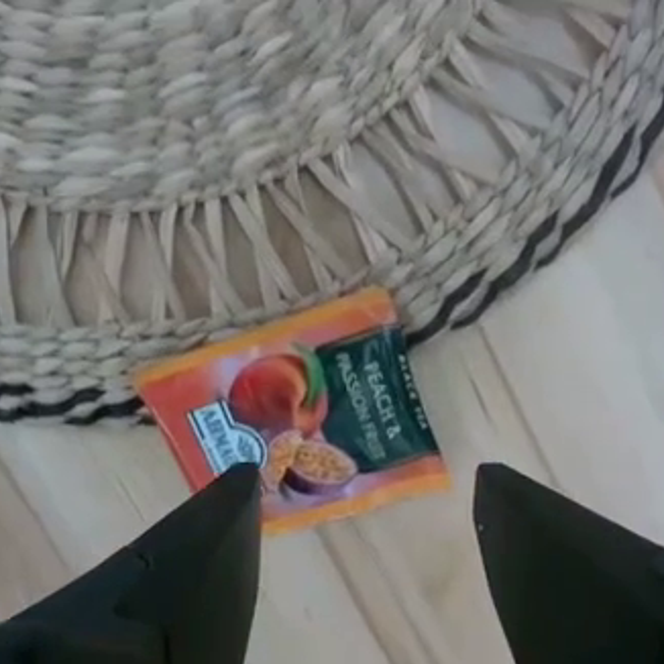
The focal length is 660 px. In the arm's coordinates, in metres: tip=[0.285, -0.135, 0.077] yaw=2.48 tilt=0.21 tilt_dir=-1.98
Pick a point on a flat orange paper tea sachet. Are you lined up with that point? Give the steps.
Flat orange paper tea sachet: at (300, 416)
Spot straight below the gripper: (358, 393)
Offset right in the image ≈ -0.016 m
Offset up in the image ≈ -0.007 m
Image right, in the arm's axes = (cos(yaw), sin(yaw)) = (cos(2.48), sin(2.48)) = (-0.789, 0.614)
Image up, in the arm's axes = (-sin(yaw), cos(yaw)) = (-0.614, -0.789)
Move = offset right × image right + offset up × image up = -0.016 × (-0.789, 0.614) + (-0.007) × (-0.614, -0.789) = (0.017, -0.004) m
New position = tip + move = (0.285, -0.135) + (0.017, -0.004) = (0.302, -0.139) m
Length of the move = √(0.017² + (-0.004)²) = 0.017 m
Lined up (within 0.02 m)? 0.017 < 0.02, so yes
